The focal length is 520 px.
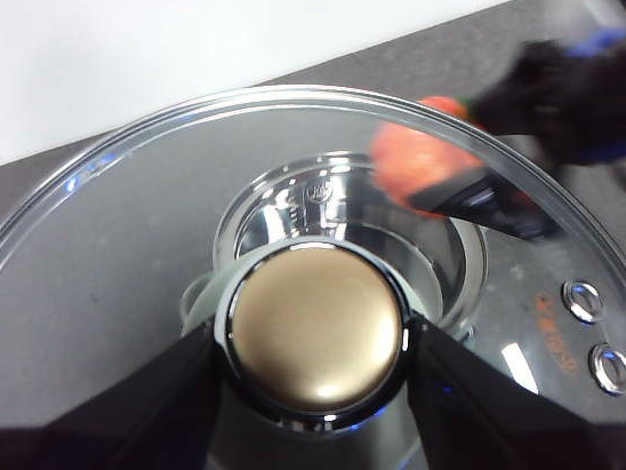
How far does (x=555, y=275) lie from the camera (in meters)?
0.183

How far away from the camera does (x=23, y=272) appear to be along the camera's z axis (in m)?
0.172

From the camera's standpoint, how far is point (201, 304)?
137 mm

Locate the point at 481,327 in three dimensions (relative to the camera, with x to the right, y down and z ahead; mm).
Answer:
(176, 97, 546)

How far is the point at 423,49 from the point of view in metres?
0.902

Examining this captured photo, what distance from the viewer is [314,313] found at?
10.7 cm

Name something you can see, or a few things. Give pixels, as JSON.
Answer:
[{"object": "pumpkin", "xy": [416, 165]}, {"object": "glass lid", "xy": [113, 257]}]

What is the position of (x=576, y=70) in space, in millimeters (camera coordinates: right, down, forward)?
(133, -83, 262)

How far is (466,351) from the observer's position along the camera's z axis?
0.106 metres

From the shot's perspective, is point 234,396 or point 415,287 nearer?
point 234,396

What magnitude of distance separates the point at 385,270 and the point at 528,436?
0.048 meters

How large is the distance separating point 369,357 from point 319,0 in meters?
0.809

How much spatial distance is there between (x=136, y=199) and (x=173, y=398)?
11.2cm

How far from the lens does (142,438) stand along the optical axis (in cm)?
8.1

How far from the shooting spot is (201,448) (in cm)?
10.8

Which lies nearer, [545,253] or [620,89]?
[545,253]

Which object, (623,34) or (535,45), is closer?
(623,34)

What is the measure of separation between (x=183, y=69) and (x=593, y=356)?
2.376 ft
